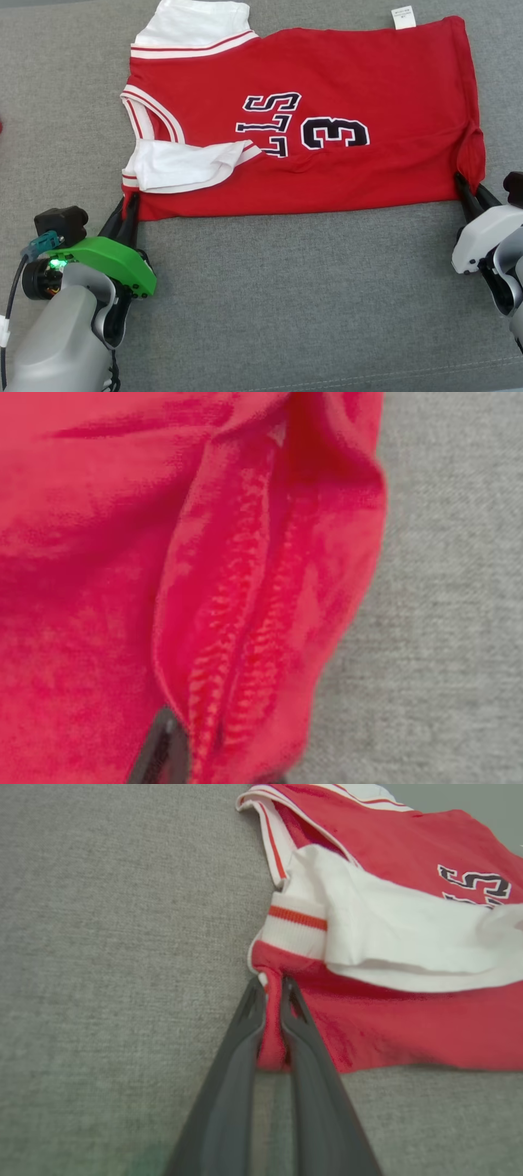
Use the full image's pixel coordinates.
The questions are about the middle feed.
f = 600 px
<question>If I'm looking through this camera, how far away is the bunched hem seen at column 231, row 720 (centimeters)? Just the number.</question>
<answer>9.0</answer>
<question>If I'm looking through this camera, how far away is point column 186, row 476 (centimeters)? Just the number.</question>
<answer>11.5</answer>
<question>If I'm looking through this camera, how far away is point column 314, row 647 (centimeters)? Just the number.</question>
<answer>10.0</answer>
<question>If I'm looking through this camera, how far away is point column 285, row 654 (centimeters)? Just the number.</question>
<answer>9.8</answer>
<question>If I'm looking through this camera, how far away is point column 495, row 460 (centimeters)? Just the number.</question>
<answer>14.9</answer>
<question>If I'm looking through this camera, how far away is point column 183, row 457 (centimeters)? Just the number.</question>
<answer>11.6</answer>
